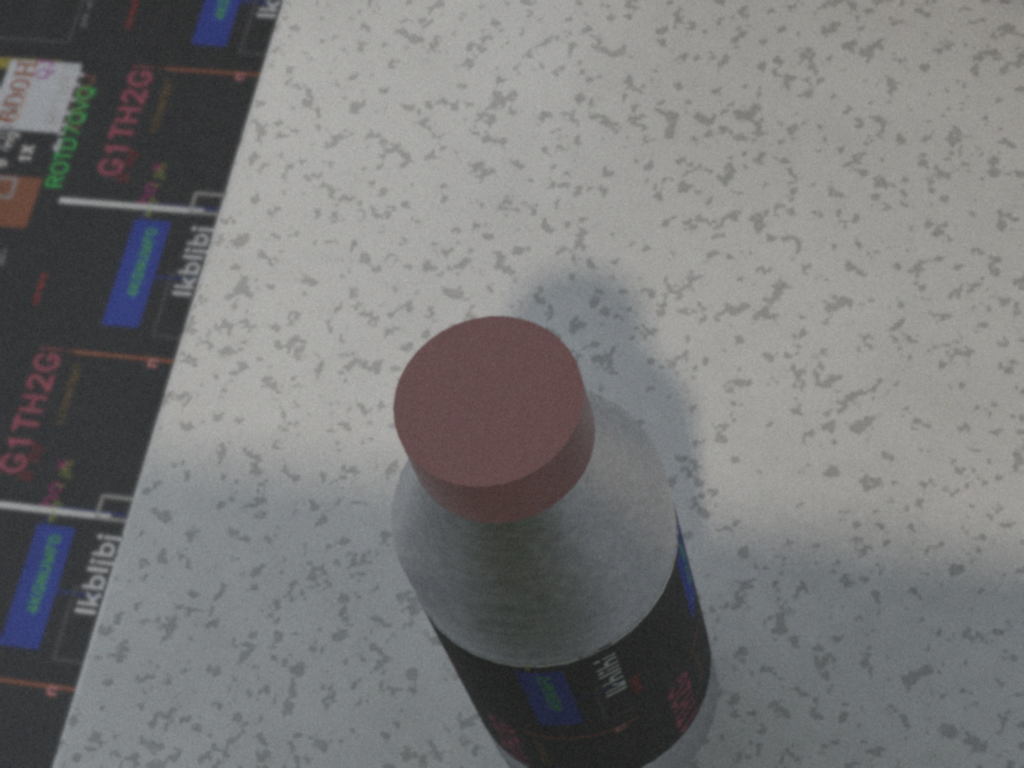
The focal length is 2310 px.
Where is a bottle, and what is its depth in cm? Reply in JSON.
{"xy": [548, 554], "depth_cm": 36.8}
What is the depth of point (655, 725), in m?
0.43
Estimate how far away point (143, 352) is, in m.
1.44
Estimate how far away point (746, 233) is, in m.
0.51
